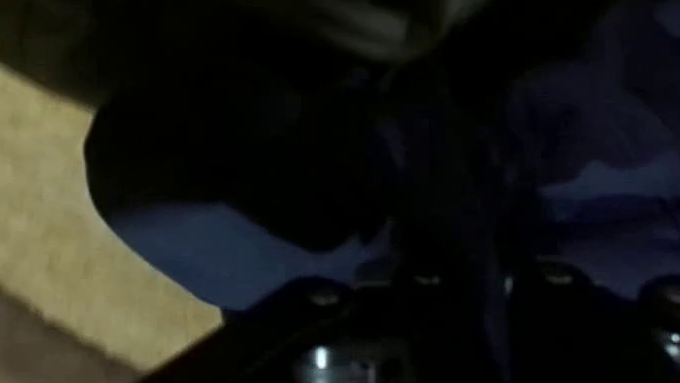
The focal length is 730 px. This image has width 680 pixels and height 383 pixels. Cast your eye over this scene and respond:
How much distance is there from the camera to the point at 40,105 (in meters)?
0.293

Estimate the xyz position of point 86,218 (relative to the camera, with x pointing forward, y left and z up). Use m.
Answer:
(0.293, 0.102, -0.011)

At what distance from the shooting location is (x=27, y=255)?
26.6 cm

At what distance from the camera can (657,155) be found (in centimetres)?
16.1

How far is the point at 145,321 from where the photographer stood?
293 millimetres

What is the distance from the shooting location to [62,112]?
11.74 inches

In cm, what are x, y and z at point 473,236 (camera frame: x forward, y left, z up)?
(13.6, -2.5, -0.8)

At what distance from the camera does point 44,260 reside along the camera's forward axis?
0.272 meters

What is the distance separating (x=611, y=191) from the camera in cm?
15.9

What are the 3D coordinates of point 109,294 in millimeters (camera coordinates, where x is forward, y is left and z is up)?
(286, 90, -40)

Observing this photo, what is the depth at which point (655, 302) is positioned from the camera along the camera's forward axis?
125mm

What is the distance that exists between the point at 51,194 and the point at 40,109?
0.117ft

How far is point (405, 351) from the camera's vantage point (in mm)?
101
